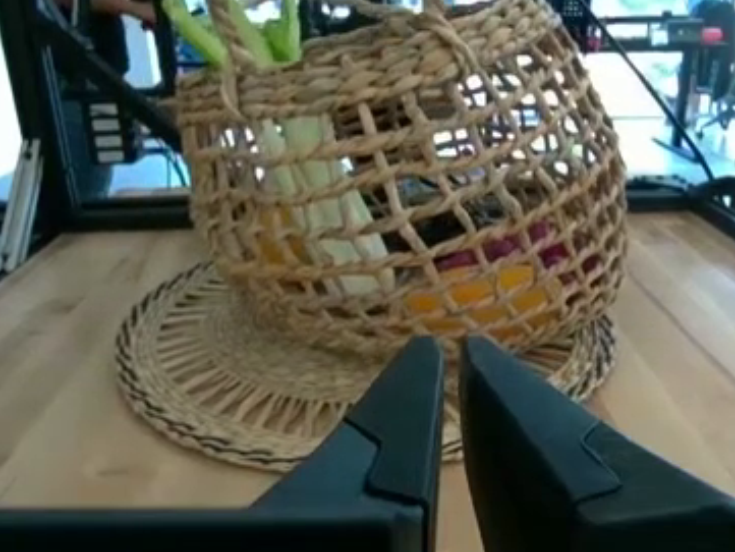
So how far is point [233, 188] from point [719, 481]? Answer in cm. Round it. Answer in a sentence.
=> The Euclidean distance from point [233, 188] to point [719, 481] measures 29 cm.
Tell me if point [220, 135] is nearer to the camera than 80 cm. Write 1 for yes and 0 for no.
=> 1
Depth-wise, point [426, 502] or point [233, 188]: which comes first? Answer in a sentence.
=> Of point [233, 188] and point [426, 502], the one nearer the lens is point [426, 502].
